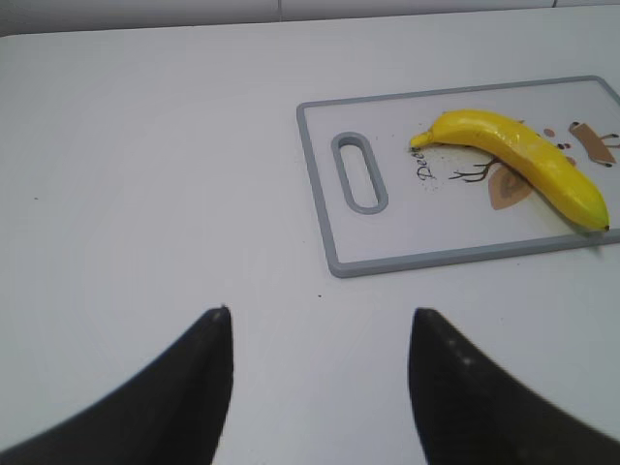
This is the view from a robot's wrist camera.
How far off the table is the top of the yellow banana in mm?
It reaches 38 mm.
